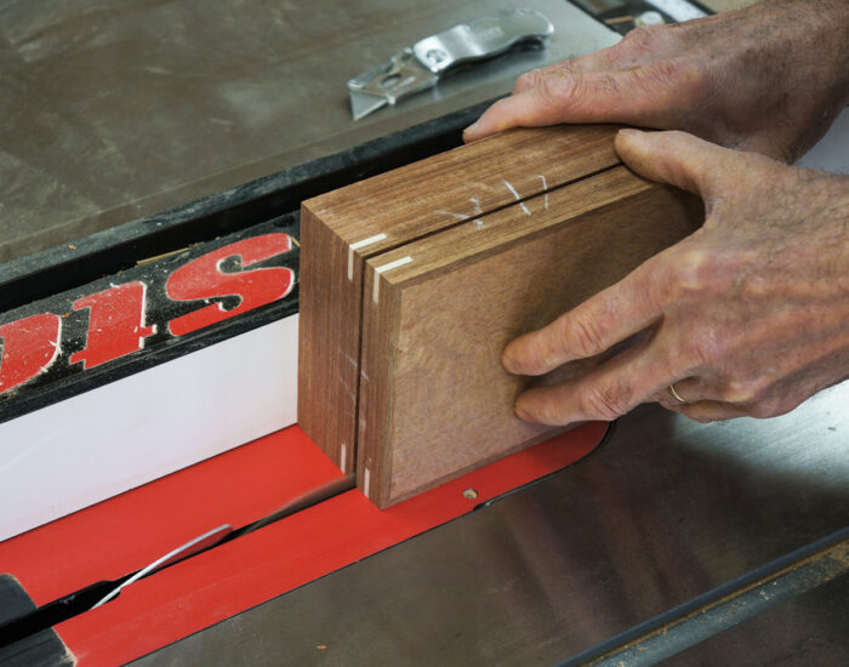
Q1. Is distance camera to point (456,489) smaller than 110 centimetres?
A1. yes

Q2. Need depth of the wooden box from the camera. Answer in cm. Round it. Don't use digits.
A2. sixty centimetres

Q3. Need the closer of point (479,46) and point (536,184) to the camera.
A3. point (536,184)

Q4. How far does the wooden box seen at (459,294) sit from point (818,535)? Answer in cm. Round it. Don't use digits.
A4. twenty centimetres

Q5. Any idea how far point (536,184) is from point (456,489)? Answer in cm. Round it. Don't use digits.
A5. fifteen centimetres

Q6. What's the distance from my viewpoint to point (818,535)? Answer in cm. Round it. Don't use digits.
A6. sixty-six centimetres

